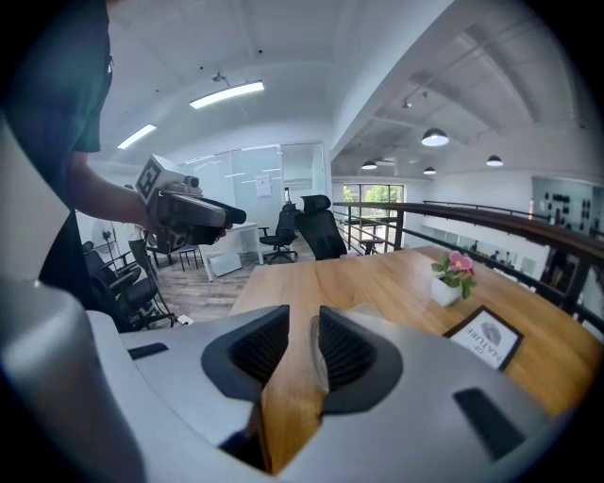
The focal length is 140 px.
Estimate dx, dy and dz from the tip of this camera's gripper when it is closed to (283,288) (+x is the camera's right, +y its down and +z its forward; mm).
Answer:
(-63, 111, 350)

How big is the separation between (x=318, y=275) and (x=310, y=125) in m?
3.279

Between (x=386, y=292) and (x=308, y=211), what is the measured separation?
3.413ft

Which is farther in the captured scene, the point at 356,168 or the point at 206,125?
the point at 356,168

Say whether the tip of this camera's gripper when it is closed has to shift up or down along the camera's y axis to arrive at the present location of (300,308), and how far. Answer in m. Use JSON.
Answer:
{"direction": "down", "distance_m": 0.134}

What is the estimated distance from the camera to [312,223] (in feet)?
4.327

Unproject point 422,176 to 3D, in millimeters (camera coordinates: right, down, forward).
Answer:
(4965, -2618, 4770)

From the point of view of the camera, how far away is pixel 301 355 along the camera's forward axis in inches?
8.94

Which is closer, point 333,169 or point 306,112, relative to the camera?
point 306,112

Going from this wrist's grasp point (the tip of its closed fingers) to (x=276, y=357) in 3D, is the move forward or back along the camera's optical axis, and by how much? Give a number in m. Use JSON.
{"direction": "back", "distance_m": 0.025}

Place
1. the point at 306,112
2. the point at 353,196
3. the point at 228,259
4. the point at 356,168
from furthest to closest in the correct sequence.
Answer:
the point at 353,196, the point at 356,168, the point at 306,112, the point at 228,259

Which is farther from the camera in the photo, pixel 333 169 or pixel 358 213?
pixel 358 213

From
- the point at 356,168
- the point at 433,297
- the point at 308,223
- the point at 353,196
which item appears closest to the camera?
the point at 433,297

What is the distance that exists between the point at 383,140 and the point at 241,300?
6.328 m

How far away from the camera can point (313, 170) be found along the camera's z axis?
3337mm

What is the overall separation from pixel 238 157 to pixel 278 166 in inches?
36.76

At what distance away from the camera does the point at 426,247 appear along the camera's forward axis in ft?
2.126

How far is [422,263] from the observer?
498 millimetres

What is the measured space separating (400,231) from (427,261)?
0.763 metres

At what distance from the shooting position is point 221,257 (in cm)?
219.4

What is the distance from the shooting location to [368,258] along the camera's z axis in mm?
611

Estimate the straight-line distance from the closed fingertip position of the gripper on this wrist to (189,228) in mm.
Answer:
232

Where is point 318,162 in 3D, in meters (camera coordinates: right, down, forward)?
(0.312, -1.738, 3.039)

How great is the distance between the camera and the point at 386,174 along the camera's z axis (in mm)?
5091

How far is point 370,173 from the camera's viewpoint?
16.724ft

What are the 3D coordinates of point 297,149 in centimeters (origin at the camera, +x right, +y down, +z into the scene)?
(-16.2, -203.9, 295.9)

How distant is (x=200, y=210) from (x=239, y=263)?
2.467 metres
